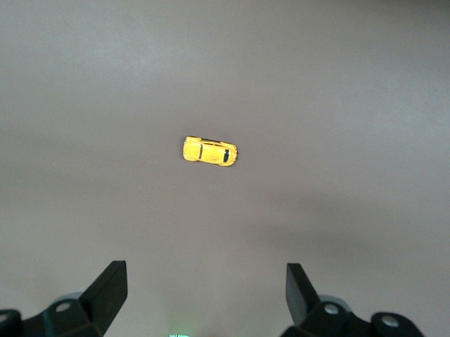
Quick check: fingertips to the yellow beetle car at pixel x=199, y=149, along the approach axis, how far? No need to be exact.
37 centimeters
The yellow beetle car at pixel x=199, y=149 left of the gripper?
Yes
